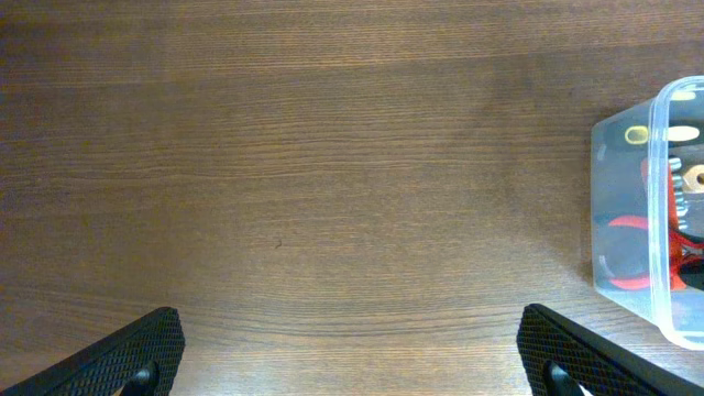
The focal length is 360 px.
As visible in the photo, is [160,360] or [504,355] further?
[504,355]

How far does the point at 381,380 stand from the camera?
35.1 cm

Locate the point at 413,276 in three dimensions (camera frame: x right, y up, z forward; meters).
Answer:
(0.058, -0.076, 0.349)

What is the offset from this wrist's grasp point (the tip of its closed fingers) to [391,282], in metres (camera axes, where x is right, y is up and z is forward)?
(0.038, -0.048, 0.255)

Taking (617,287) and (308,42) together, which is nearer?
(617,287)

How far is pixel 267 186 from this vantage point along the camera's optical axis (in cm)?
35.8

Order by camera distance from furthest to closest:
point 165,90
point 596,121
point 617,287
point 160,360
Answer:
point 165,90
point 596,121
point 617,287
point 160,360

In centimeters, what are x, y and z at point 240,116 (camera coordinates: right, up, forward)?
(-11.4, 8.3, 35.9)

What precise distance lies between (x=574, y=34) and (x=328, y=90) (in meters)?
0.244

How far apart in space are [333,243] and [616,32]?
0.339 meters

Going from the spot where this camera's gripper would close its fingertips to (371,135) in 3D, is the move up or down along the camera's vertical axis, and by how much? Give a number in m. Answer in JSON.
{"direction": "up", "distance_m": 0.096}

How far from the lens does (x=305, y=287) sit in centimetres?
35.5

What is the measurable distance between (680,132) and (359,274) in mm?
313

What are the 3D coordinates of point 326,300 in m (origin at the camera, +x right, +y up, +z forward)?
(-0.027, -0.101, 0.354)

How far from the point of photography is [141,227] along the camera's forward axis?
1.198 feet

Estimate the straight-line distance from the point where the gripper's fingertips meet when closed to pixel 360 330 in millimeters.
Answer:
274

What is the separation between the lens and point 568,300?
340mm

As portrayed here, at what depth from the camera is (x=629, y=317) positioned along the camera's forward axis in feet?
1.105

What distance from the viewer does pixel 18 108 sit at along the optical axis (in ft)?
1.226

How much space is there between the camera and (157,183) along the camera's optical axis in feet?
1.196

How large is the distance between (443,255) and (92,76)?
40.4 cm

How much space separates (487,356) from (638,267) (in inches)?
6.02

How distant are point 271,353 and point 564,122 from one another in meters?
0.366

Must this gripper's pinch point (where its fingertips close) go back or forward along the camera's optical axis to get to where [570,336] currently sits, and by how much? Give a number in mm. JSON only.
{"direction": "back", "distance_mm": 21}

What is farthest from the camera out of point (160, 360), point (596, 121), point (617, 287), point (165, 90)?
point (165, 90)

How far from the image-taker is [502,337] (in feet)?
1.127
